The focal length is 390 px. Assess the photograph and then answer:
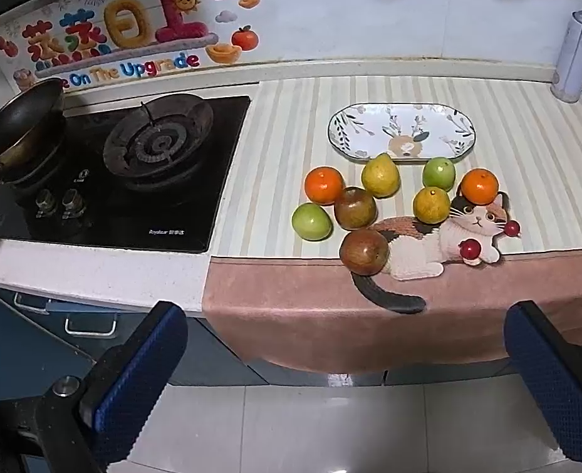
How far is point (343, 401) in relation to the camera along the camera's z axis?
3.800 feet

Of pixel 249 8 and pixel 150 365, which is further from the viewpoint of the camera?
pixel 249 8

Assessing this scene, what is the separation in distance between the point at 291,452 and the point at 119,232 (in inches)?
34.30

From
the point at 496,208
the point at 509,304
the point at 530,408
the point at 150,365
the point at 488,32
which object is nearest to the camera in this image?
the point at 150,365

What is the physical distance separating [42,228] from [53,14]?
529mm

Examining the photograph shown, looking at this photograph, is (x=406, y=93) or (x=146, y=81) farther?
(x=146, y=81)

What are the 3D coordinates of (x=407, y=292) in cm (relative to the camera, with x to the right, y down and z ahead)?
(16.3, 8.2, 52.4)

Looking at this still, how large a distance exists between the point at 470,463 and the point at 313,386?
57.4cm

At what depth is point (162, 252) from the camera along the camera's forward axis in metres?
0.629

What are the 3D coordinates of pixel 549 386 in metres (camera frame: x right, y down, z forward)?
(0.062, 0.040, 0.075)

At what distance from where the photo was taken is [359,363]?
663 millimetres

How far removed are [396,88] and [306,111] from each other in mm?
211

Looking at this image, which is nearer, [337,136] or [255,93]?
[337,136]

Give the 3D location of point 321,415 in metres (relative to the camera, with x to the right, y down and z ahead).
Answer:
(0.080, 0.580, 1.149)

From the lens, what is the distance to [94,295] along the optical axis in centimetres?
60.5

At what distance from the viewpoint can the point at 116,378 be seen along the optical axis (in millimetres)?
82

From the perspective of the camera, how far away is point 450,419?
1065 millimetres

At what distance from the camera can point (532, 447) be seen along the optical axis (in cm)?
94.2

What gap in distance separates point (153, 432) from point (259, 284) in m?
0.988

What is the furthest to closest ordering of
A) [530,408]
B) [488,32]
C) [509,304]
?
[530,408] → [488,32] → [509,304]

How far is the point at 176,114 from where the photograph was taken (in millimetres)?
783

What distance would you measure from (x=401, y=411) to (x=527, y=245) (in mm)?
803

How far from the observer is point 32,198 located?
29.87 inches
